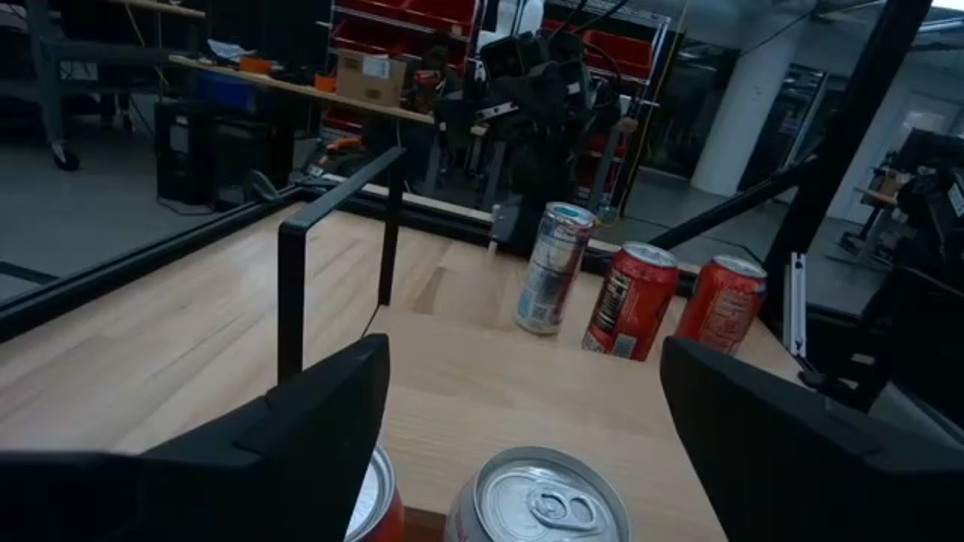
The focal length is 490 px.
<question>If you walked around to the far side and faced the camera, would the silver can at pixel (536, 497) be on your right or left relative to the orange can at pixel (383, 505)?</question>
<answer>Left</answer>
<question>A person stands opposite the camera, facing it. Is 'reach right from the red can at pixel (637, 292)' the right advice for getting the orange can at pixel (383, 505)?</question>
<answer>Yes</answer>
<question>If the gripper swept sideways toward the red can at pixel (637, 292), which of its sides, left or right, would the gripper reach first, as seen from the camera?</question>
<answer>Left</answer>
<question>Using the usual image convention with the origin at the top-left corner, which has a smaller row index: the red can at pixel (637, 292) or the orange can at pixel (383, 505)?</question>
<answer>The red can</answer>
